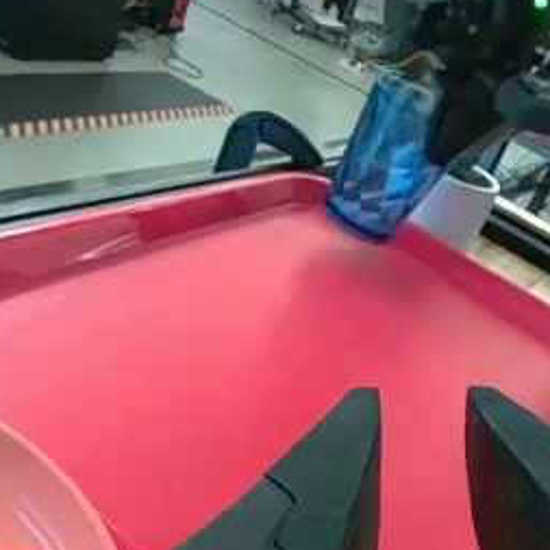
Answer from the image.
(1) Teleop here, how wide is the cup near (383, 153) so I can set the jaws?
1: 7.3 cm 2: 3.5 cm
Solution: 1: 7.3 cm
